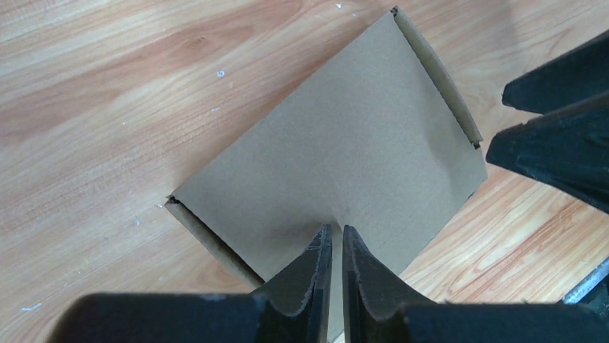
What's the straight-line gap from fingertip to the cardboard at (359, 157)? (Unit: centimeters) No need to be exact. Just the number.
4
